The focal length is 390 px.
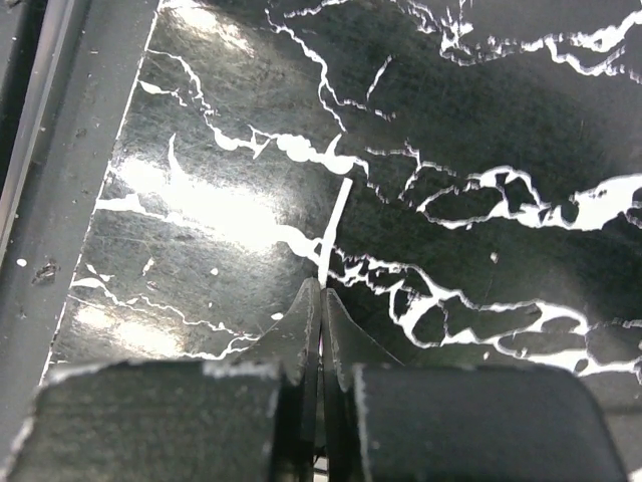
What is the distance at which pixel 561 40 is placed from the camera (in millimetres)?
133

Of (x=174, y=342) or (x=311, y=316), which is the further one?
(x=174, y=342)

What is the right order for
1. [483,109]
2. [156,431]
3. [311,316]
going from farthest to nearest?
[483,109] > [311,316] > [156,431]

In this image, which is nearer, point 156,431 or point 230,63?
point 156,431

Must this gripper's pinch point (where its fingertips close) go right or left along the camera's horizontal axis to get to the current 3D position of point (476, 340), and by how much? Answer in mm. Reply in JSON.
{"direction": "right", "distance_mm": 61}

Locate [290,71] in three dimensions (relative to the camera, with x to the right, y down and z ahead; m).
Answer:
(-0.012, -0.061, 0.139)

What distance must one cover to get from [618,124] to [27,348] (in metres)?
0.25

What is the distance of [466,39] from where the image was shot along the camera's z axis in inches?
5.29

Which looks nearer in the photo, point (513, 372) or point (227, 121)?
point (513, 372)

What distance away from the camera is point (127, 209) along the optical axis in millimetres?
150

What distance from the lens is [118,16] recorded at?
0.14 metres

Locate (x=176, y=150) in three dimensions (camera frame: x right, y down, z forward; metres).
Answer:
(-0.055, -0.035, 0.145)

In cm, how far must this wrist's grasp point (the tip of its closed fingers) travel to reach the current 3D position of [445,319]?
5.0

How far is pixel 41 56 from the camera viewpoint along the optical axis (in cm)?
14.5

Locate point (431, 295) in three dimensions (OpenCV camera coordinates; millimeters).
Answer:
(41, 19, 151)

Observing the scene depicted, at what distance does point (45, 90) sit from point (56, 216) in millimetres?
48

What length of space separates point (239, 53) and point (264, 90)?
0.61 inches

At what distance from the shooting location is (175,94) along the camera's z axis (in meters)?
0.14

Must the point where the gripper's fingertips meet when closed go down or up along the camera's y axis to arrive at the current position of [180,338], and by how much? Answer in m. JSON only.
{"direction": "down", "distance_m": 0.018}

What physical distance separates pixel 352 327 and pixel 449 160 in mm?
76

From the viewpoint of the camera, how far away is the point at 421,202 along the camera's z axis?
0.475ft

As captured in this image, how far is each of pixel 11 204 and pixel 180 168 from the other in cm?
7.3

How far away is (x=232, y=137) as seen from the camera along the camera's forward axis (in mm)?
143

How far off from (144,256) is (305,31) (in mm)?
103

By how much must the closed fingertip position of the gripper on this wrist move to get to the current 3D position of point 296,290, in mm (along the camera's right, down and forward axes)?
(-9, -2, 4)

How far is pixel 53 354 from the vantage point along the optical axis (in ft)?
0.53

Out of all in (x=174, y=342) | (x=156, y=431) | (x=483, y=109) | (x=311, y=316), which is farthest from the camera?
(x=174, y=342)
